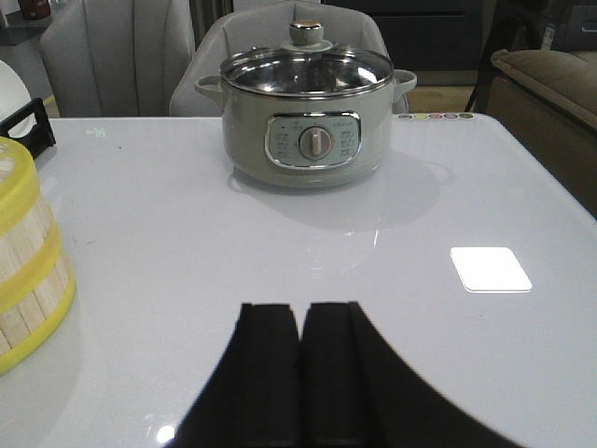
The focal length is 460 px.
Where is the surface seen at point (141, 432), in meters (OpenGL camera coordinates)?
(-0.114, -0.161, -0.341)

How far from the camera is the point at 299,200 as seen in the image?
0.615m

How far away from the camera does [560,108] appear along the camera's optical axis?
1.269 metres

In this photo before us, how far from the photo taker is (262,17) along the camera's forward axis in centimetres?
96.5

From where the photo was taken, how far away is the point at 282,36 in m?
0.970

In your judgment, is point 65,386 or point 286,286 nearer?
point 65,386

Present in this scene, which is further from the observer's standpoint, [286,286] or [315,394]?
[286,286]

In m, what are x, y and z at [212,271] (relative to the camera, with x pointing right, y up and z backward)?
(-0.089, -0.061, -0.489)

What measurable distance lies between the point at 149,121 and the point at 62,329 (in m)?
0.506

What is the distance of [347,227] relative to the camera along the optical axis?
1.830 feet

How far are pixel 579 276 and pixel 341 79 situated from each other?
34.5cm

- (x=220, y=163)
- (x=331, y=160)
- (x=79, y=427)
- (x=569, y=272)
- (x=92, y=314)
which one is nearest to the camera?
(x=79, y=427)

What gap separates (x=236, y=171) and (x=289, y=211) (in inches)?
5.48

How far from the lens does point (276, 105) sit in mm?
552

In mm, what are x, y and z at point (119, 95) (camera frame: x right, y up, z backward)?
(-561, 376, -1478)

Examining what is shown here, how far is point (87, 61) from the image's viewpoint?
1421 mm

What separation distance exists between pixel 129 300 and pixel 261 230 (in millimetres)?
171

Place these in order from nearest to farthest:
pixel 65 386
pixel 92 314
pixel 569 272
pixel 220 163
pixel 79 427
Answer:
pixel 79 427, pixel 65 386, pixel 92 314, pixel 569 272, pixel 220 163

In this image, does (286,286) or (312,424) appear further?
(286,286)

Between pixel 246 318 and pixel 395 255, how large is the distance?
0.421 meters

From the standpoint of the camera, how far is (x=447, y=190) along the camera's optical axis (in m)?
0.636

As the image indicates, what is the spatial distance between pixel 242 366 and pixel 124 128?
81.0 centimetres

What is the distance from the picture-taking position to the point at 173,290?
18.34 inches
